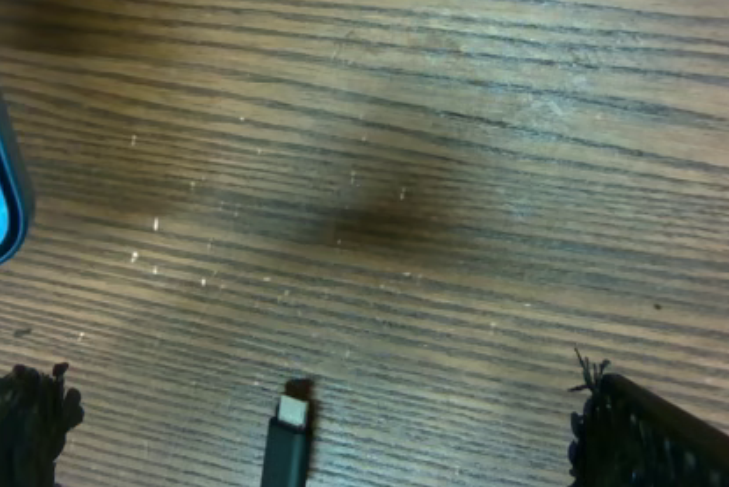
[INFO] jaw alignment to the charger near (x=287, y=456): left by 1.1 cm, then down by 4.9 cm
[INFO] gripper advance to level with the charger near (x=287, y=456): 3.1 cm
